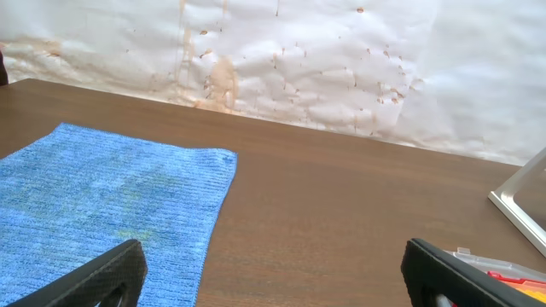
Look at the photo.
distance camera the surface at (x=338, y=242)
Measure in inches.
The depth is 13.3in.
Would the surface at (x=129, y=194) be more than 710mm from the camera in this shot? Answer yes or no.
No
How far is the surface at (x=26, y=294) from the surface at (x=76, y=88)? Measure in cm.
Close to 50.8cm.
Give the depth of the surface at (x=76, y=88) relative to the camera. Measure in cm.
About 60.4cm.
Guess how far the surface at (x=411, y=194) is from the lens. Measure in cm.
About 45.7cm from the camera.
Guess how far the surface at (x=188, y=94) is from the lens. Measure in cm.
I'd say 61.2cm.
